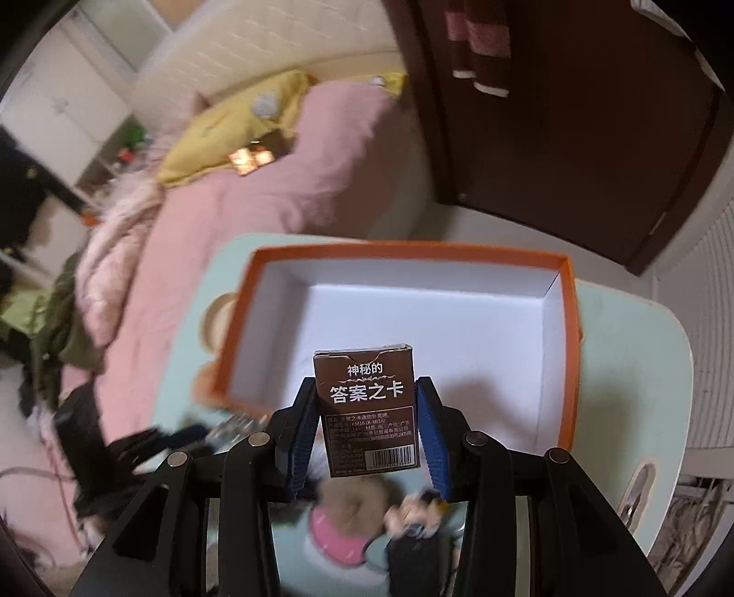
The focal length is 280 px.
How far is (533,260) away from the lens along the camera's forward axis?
0.165 meters

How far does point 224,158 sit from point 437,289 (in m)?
0.686

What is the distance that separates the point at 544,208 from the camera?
0.675m

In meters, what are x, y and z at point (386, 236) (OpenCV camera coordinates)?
(0.054, -0.204, 0.736)

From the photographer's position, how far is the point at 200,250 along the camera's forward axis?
0.531 m

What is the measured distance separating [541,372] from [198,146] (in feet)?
3.016

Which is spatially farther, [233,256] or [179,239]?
[179,239]

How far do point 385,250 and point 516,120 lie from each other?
58.3 centimetres

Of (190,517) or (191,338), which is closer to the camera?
(190,517)

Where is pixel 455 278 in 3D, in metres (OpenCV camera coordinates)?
(0.070, -0.028, 0.216)

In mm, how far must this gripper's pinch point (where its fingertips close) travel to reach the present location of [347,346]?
115

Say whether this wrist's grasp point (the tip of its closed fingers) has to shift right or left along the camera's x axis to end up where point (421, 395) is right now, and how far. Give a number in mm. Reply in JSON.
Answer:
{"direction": "right", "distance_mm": 20}

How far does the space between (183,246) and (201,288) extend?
1.164ft

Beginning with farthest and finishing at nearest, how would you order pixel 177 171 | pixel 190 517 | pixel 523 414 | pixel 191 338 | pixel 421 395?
pixel 177 171
pixel 191 338
pixel 523 414
pixel 421 395
pixel 190 517

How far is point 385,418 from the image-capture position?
0.370 feet

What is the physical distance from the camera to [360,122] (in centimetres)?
51.4

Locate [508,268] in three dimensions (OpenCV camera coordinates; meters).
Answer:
(0.100, -0.032, 0.182)

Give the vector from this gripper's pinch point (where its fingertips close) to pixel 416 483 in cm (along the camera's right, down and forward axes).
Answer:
(3.7, 9.3, 5.9)

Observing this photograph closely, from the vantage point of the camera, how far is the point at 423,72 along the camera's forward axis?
47.3 centimetres

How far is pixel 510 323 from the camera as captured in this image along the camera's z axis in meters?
0.209

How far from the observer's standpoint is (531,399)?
0.184 metres

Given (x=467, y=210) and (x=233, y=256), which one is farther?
(x=467, y=210)

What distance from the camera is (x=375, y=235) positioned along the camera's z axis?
0.681 m

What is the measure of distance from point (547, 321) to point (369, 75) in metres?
0.724

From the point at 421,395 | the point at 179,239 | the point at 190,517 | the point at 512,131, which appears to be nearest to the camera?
the point at 190,517

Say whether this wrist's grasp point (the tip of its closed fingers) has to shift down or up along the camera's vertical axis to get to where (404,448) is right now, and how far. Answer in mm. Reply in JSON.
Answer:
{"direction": "down", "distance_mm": 22}

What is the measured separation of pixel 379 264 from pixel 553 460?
0.185 m
